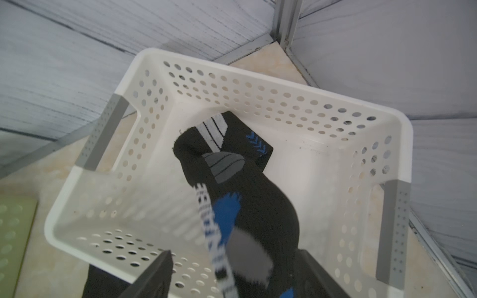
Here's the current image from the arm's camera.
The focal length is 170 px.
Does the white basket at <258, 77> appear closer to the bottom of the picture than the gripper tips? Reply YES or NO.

NO

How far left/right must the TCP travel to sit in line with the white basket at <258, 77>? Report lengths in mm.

22 mm right

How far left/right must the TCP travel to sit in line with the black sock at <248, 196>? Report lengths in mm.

11 mm right

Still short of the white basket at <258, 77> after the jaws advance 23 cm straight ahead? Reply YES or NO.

NO

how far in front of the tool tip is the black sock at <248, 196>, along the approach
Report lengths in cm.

Approx. 6.6 cm

